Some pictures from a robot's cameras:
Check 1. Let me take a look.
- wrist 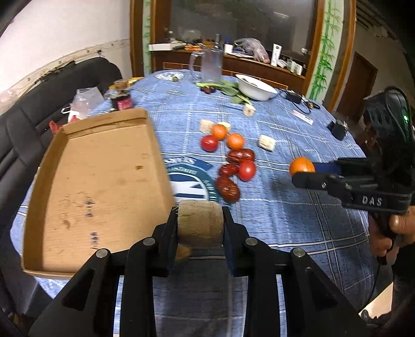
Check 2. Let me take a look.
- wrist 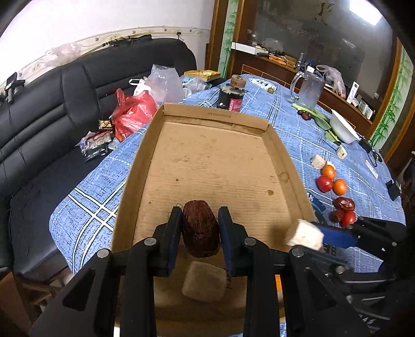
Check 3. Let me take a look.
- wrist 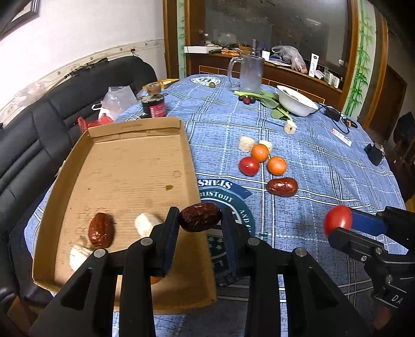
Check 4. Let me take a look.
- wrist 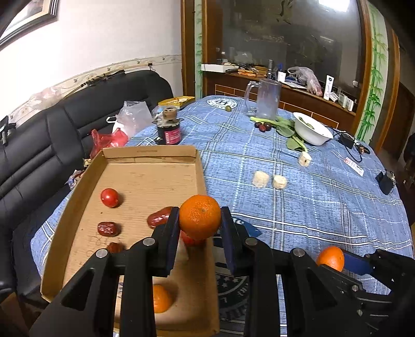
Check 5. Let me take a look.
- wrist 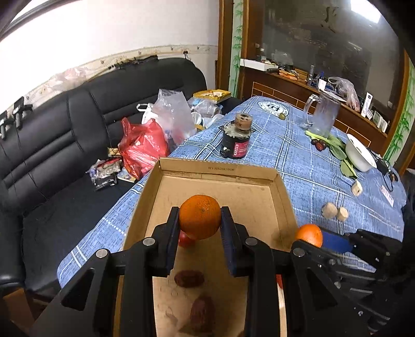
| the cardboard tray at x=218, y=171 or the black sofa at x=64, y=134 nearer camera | The cardboard tray |
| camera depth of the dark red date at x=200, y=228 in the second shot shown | 10 cm |
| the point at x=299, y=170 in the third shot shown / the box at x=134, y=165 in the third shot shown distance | 29 cm |
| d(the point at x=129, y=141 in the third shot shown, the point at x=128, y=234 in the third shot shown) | 19 cm |
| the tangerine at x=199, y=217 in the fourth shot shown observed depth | 10 cm |
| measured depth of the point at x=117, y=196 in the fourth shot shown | 22 cm |
